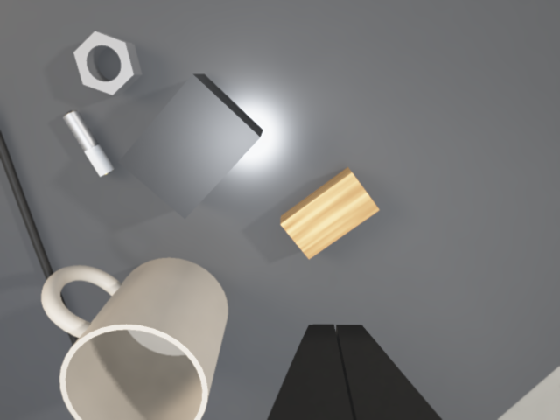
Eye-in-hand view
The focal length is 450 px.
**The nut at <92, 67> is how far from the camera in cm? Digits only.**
27.5

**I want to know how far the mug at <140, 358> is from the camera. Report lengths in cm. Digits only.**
32.7

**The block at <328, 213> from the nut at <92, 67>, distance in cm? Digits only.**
17.4

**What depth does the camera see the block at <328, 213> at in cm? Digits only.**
29.2

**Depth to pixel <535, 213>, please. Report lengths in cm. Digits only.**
30.9

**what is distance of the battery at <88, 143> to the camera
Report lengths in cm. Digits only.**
28.9

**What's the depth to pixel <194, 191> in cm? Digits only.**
26.9

